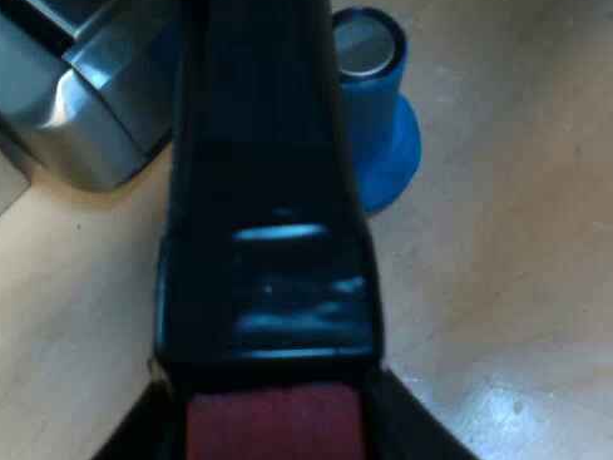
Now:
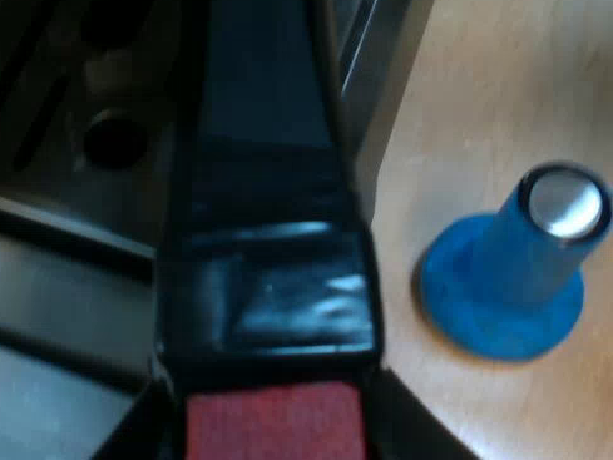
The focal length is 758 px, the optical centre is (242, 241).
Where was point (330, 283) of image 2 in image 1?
moved
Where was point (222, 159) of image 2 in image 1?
moved
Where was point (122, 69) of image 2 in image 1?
out of view
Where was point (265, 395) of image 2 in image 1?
moved
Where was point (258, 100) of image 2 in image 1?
moved
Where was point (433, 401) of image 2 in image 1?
hidden
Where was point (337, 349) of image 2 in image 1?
moved
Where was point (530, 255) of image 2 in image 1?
hidden
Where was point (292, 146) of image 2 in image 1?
moved
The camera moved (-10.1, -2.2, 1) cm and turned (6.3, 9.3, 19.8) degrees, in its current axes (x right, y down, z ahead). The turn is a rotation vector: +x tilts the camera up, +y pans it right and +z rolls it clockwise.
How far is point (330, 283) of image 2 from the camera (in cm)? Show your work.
Same point in image 1: it moved, so can't triangulate
Estimated depth ≈ 8.9 cm
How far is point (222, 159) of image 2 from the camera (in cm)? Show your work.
Same point in image 1: it moved, so can't triangulate
Estimated depth ≈ 9.7 cm
